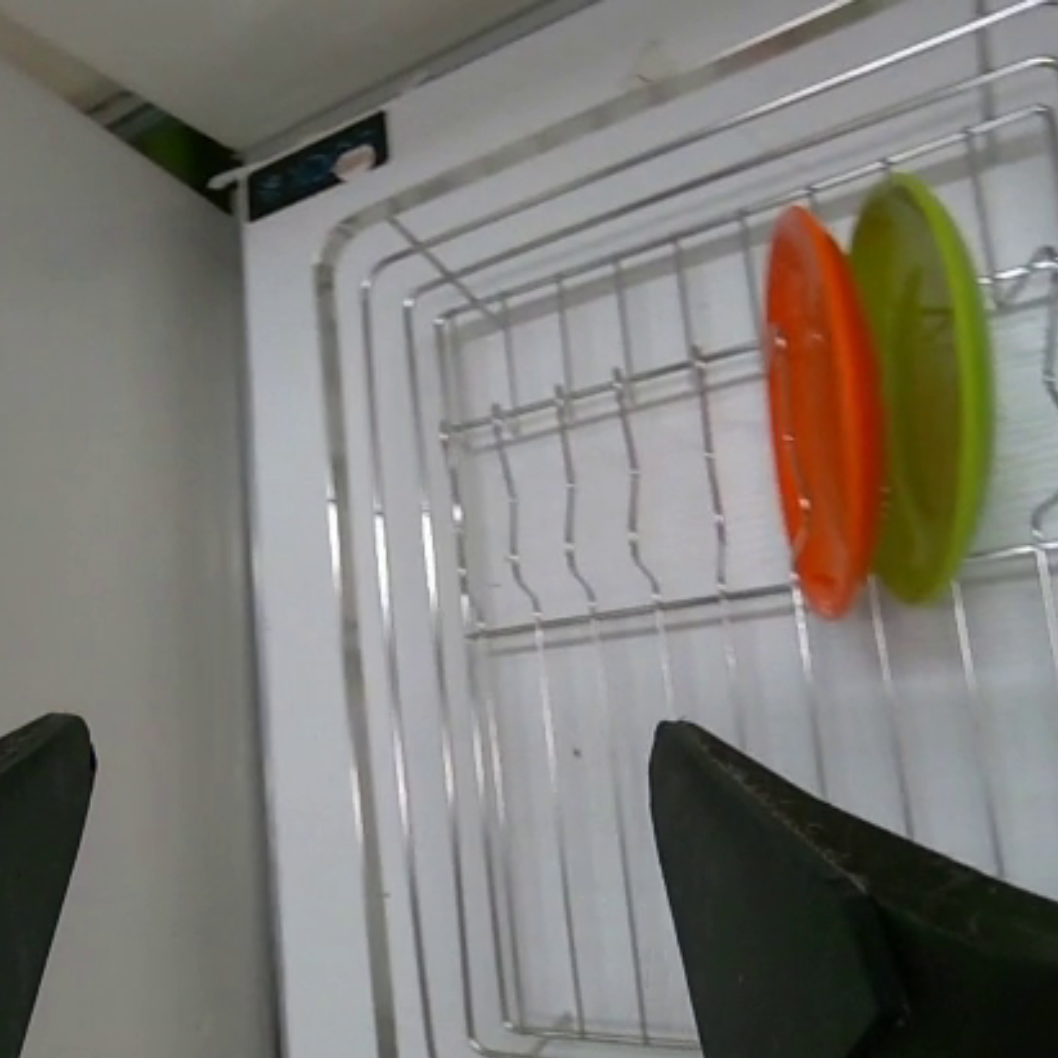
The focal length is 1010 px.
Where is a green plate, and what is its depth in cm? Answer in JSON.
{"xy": [915, 271], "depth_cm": 32.4}
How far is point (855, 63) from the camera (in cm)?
44.6
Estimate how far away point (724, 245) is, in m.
0.47
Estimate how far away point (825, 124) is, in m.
0.45
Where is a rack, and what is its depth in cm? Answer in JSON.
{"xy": [565, 554], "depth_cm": 50.6}
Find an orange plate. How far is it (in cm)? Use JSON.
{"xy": [822, 359], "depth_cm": 32.5}
